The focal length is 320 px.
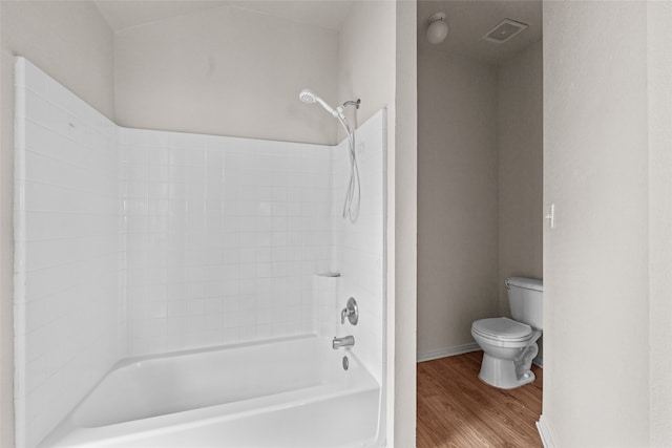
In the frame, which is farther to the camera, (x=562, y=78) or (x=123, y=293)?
(x=123, y=293)

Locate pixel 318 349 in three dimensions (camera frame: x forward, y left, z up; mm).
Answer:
(2076, 111, -807)

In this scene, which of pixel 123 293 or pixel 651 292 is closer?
pixel 651 292

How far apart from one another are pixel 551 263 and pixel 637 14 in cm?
105

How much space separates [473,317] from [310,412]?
6.62ft

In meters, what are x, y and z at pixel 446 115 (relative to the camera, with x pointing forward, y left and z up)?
(2.78, -0.95, 0.93)

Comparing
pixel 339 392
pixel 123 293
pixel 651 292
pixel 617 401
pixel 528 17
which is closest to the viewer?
pixel 651 292

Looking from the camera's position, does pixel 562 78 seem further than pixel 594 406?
Yes

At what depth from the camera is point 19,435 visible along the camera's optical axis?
3.57 ft

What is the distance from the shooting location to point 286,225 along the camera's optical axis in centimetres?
212

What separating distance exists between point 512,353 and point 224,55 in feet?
8.84

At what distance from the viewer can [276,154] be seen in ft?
6.89

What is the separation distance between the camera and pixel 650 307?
800 mm

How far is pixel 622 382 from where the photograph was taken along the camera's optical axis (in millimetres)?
1002

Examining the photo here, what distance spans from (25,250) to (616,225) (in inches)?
77.8

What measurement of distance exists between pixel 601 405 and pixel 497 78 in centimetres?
274

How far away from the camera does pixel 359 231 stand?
1.80 meters

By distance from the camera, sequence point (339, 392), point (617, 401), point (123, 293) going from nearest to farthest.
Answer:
point (617, 401) → point (339, 392) → point (123, 293)

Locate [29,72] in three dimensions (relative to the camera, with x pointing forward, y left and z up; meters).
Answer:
(1.14, 1.08, 0.53)

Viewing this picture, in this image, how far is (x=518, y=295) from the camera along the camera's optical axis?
2561mm

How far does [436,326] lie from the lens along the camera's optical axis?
9.05ft

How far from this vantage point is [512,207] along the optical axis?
2.78 metres

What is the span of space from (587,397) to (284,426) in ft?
3.84
